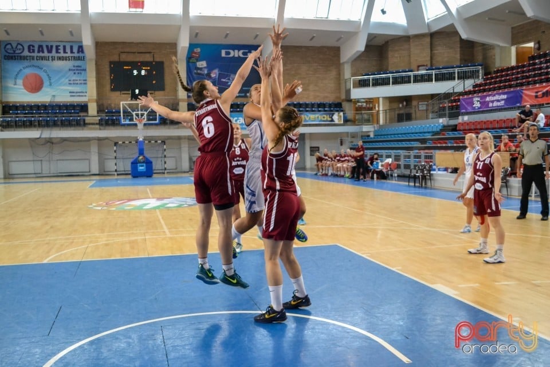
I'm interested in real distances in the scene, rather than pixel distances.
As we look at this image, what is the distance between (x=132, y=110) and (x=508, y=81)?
2107cm

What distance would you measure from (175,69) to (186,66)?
27098mm

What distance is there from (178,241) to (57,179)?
21.6 metres

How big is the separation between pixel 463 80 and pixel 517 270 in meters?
24.4

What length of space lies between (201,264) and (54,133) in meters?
26.5

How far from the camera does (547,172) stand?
1010 centimetres

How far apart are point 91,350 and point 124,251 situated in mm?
3836

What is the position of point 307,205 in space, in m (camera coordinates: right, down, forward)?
(0.85, 0.57, 12.88)

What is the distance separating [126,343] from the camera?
12.2ft

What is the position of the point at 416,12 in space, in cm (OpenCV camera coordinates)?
(864, -1042, 3030)

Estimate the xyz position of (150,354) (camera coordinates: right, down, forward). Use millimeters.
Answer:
(-876, 1208, 3514)

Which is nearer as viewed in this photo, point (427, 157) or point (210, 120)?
point (210, 120)

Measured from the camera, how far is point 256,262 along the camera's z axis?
6480 mm

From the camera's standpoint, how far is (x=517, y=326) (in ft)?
13.0

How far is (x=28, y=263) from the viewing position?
6531mm

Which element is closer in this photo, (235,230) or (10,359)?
(10,359)

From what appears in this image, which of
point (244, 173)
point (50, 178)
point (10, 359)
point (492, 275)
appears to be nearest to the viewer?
point (10, 359)

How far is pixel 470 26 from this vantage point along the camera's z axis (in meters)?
27.4

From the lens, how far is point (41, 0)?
1065 inches

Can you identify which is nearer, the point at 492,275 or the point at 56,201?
the point at 492,275

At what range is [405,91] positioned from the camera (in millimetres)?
29562

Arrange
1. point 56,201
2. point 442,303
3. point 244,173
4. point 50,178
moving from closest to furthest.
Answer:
point 442,303 < point 244,173 < point 56,201 < point 50,178

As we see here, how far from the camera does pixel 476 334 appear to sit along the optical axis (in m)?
3.83
